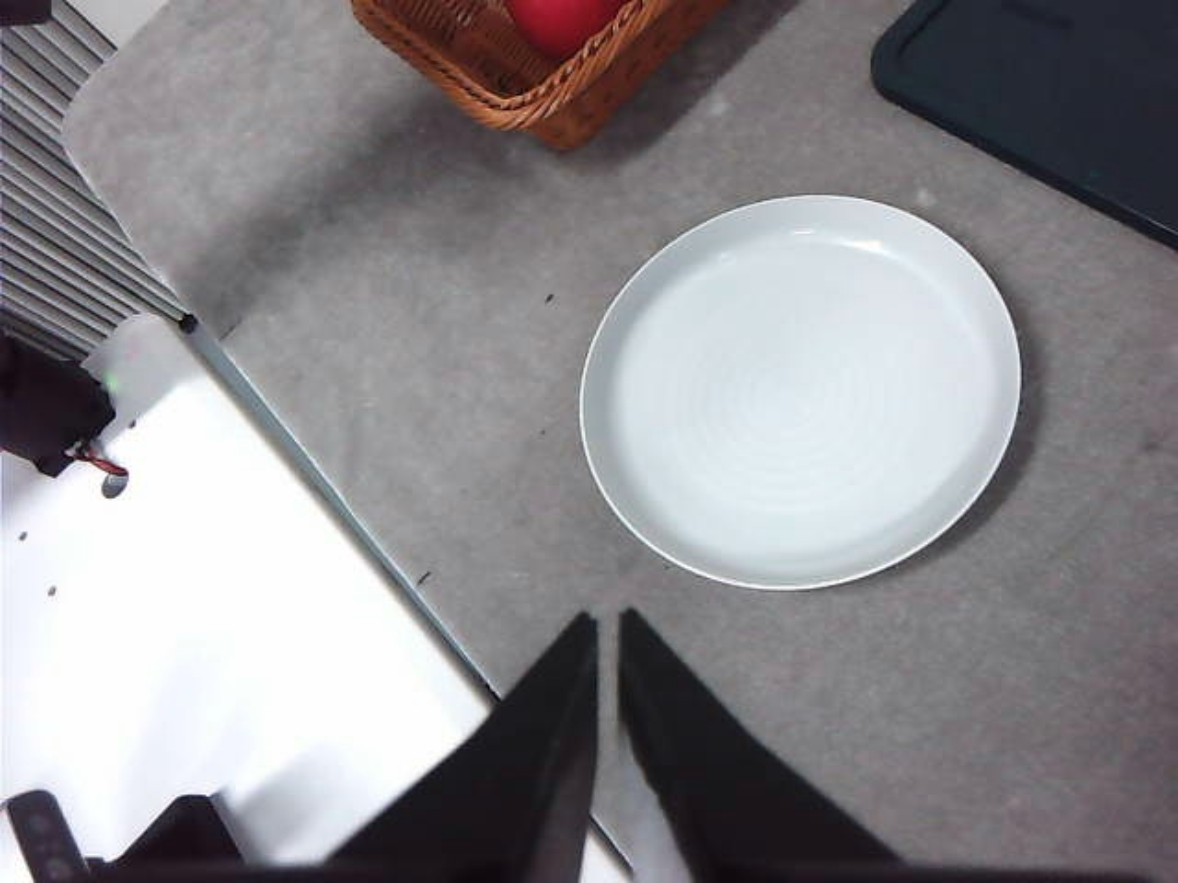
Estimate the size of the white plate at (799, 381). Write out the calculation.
Actual span ≈ 18.4 cm
Edges: (582, 391), (1018, 391)
Span in the image = 1018 - 582 = 436 px
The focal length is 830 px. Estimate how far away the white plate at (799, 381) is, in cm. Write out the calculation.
Depth = focal length × actual span / span in the image = 830 × 18.4 / 436 = 35.0 cm
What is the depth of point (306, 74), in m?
0.58
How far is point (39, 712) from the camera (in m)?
0.46
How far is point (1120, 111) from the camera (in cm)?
36.4
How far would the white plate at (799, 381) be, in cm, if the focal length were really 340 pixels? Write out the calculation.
Depth = focal length × actual span / span in the image = 340 × 18.4 / 436 = 14.3 cm
